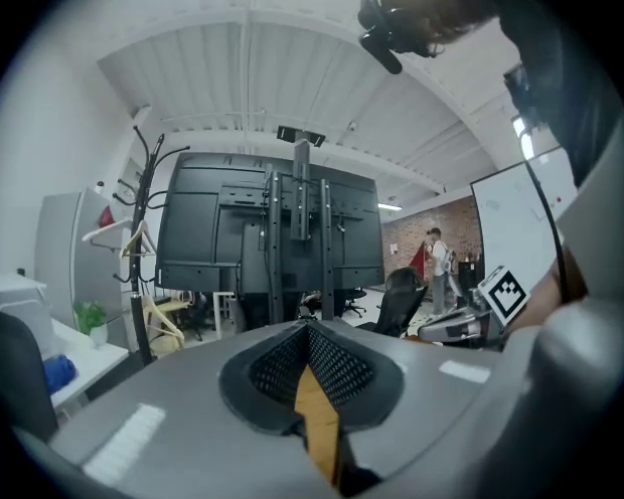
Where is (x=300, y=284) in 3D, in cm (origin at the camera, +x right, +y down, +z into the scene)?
(-4.9, 14.7, 63.1)

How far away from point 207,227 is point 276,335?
0.655 metres

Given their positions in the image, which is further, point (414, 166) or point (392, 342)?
point (414, 166)

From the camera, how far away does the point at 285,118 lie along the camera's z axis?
1615 millimetres

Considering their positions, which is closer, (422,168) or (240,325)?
(240,325)

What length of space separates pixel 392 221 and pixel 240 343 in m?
5.258

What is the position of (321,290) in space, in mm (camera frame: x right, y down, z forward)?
(38, 161, 586)

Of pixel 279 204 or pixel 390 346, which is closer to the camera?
pixel 390 346

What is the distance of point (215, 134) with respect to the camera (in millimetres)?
1642

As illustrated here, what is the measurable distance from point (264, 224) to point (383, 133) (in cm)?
236.5

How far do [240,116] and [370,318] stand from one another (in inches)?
156.47

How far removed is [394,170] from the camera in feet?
8.264

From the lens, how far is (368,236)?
822 mm

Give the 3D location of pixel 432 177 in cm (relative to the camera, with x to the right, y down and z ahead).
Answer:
(276.5, -166.0, 276.5)

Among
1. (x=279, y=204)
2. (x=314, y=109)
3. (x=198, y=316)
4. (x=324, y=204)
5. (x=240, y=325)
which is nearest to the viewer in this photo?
(x=279, y=204)

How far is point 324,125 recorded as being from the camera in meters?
1.752

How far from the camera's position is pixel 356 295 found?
301.7 centimetres

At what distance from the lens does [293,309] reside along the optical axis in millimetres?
1051

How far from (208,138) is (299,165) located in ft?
6.865

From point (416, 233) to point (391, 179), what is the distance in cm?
176.3

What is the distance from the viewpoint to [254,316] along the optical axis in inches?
40.07

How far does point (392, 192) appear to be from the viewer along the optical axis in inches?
141.11

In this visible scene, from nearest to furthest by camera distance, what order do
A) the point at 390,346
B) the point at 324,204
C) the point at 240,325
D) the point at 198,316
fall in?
the point at 390,346
the point at 324,204
the point at 240,325
the point at 198,316
